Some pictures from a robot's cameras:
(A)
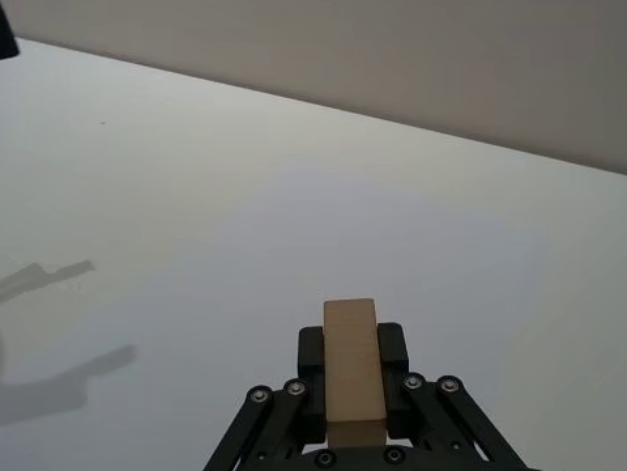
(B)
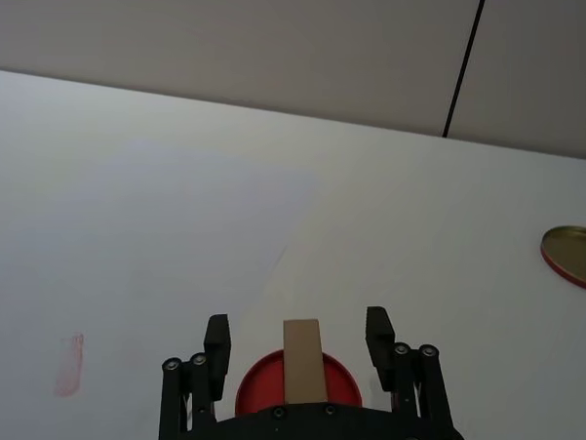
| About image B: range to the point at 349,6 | 378 mm |
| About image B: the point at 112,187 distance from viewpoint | 355 mm |
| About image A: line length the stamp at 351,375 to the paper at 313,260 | 185 mm |
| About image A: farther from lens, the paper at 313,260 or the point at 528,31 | The point at 528,31 |
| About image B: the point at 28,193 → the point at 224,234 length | 194 mm |
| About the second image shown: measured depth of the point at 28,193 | 347 mm |
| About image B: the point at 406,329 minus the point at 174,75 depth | -242 mm |
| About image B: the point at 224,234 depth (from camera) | 312 mm |
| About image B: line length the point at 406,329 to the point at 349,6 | 309 mm |
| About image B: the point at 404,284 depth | 276 mm |
